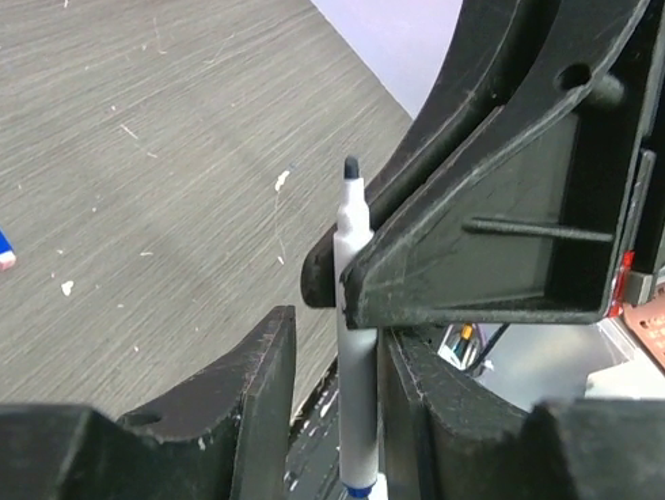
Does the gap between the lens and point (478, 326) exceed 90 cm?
no
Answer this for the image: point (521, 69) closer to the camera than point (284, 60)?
yes
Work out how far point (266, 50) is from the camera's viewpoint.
approximately 61.5 cm
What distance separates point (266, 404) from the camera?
approximately 9.1 cm
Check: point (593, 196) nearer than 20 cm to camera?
yes
